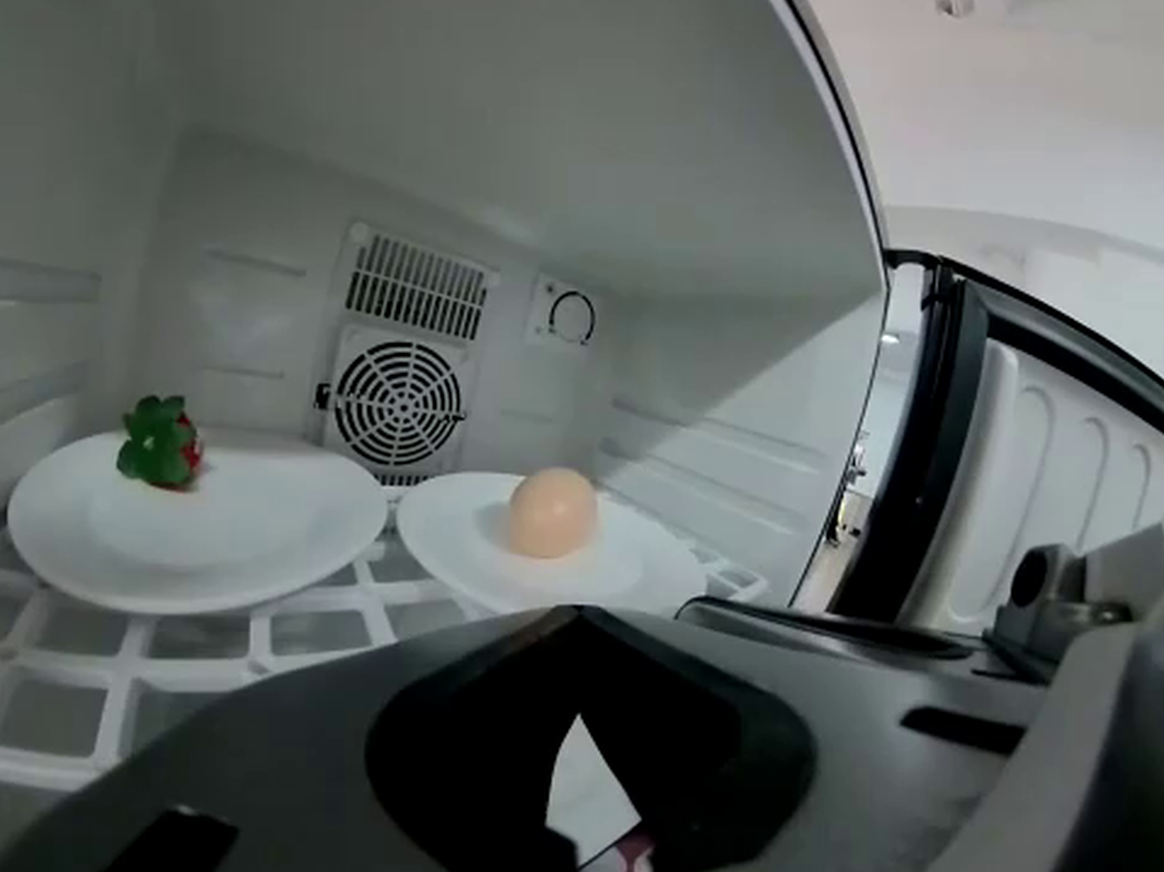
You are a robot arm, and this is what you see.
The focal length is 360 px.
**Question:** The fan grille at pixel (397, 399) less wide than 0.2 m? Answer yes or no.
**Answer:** Yes.

